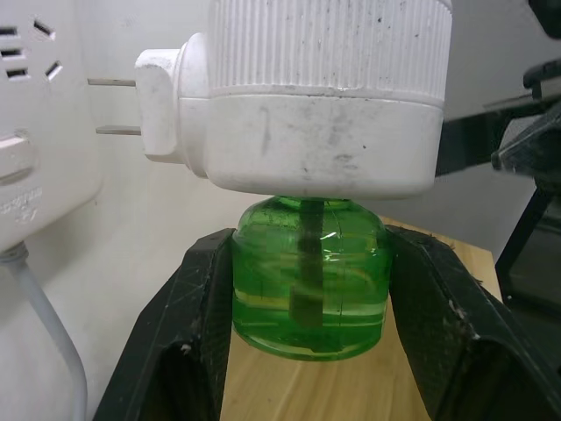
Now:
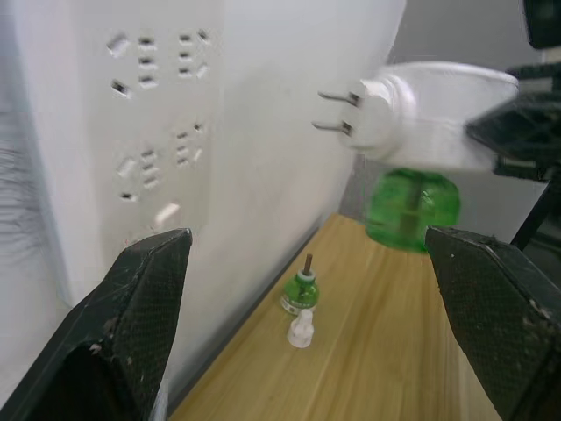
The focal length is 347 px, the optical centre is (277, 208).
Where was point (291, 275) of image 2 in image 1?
hidden
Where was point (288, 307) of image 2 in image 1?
hidden
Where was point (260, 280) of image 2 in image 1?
hidden
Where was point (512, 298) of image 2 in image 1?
on the gripper
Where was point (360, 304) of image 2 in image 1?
hidden
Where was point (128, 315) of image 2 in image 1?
on the gripper
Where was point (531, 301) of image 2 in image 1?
on the gripper
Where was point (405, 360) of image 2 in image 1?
[396, 351]
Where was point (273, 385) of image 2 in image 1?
[238, 385]
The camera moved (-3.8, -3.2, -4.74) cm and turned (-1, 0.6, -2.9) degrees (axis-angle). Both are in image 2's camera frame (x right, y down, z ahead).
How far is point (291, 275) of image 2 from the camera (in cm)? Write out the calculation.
Match in image 1: hidden, so can't triangulate
Depth ≈ 45.1 cm
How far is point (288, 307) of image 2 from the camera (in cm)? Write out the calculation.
Match in image 1: hidden, so can't triangulate
Depth ≈ 39.7 cm
